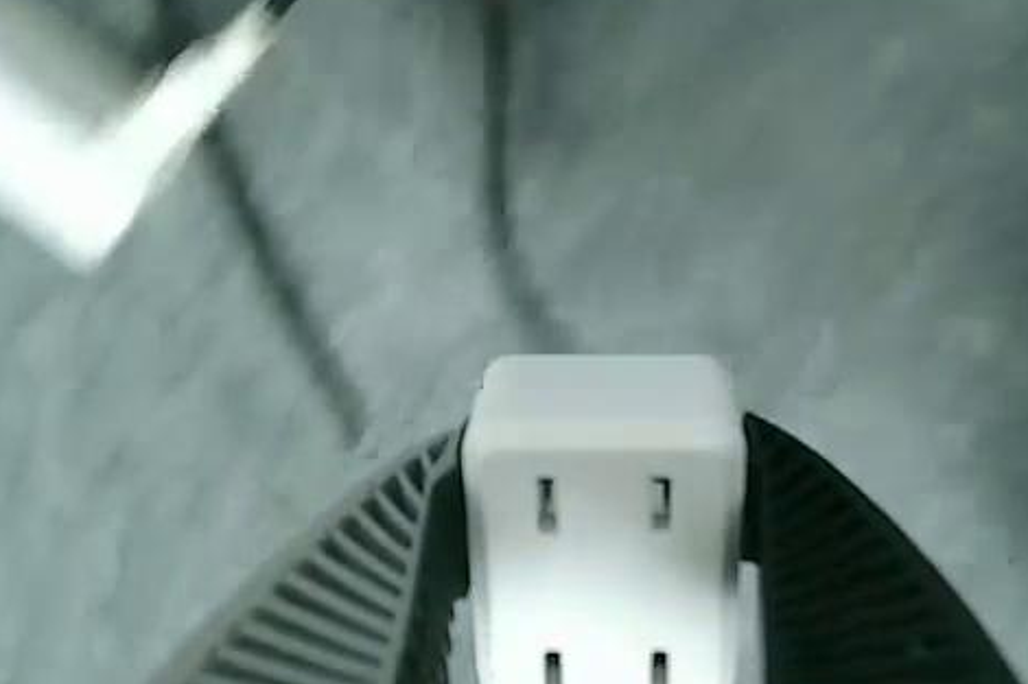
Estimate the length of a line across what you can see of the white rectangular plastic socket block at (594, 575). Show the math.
True size ≈ 3.0 cm
Opposite edges: (473, 575), (736, 575)
Apparent size = 736 − 473 = 263 px
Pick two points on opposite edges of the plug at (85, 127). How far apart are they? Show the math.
True size ≈ 5.2 cm
Opposite edges: (72, 265), (94, 49)
Apparent size = √((94 − 72)² + (265 − 49)²) = 217 px
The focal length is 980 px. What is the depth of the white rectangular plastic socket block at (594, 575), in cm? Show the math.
Distance = focal length × true size ÷ apparent size = 980 × 3.0 ÷ 263 = 11.2 cm
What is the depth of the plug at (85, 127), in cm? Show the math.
Distance = focal length × true size ÷ apparent size = 980 × 5.2 ÷ 217 = 23.5 cm
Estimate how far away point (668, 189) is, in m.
0.219
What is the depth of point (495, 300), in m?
0.231
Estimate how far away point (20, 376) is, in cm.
25.0
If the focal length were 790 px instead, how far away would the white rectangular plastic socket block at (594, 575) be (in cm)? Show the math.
Distance = focal length × true size ÷ apparent size = 790 × 3.0 ÷ 263 = 9.0 cm
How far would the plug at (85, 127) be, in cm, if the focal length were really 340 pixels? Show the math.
Distance = focal length × true size ÷ apparent size = 340 × 5.2 ÷ 217 = 8.1 cm
